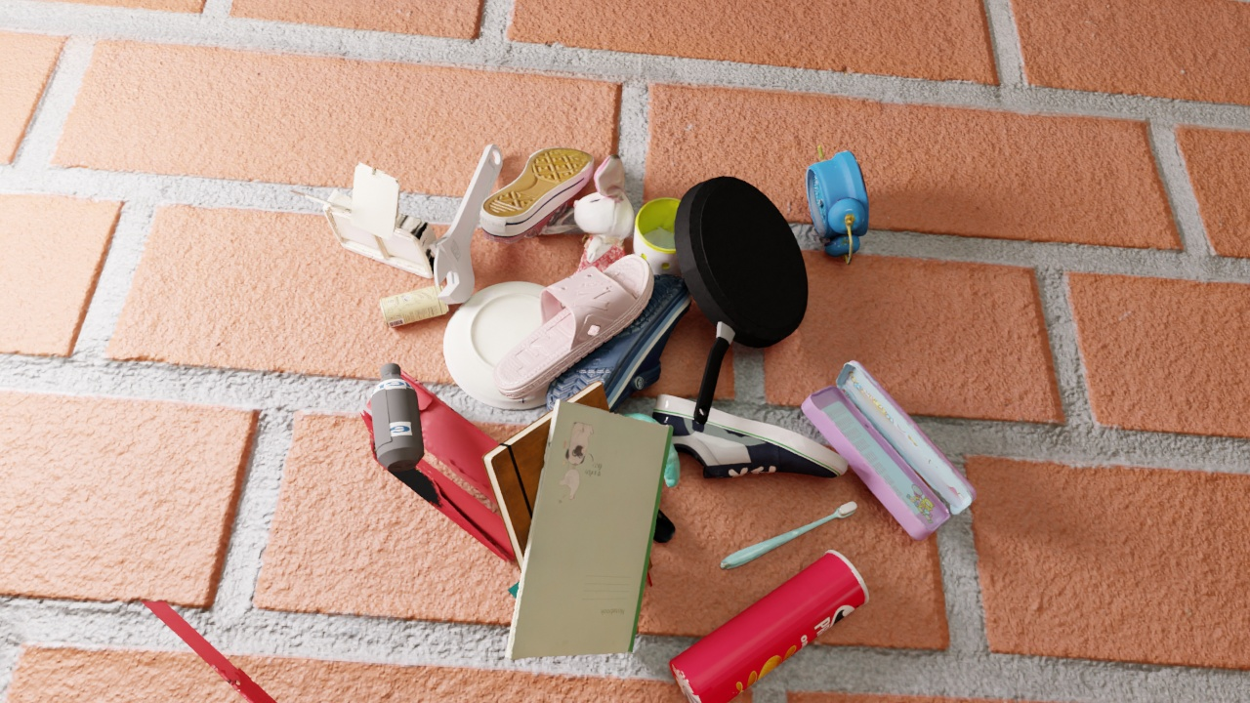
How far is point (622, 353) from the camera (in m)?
1.046
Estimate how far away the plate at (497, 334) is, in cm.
112.5
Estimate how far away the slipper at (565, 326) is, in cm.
105.8
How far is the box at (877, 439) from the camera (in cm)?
106.8
